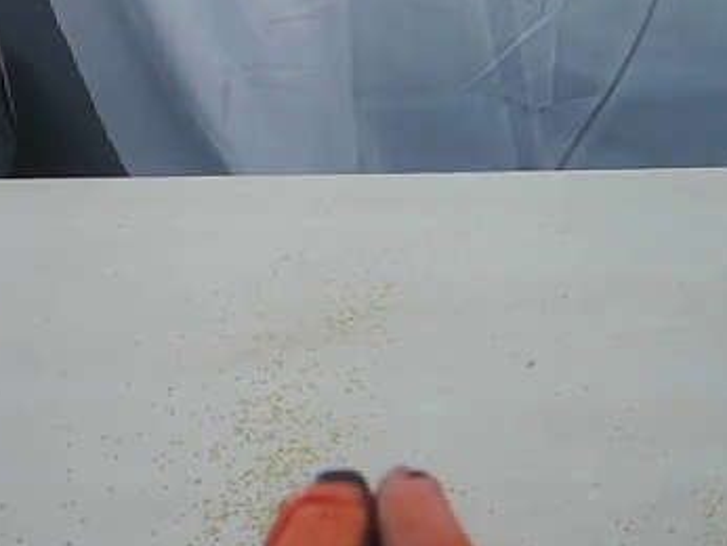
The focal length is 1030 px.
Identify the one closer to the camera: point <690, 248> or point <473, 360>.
point <473, 360>
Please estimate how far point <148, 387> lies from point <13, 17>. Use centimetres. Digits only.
58.2
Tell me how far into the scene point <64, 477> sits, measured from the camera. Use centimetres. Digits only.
44.6
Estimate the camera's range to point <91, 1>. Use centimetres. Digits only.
85.8
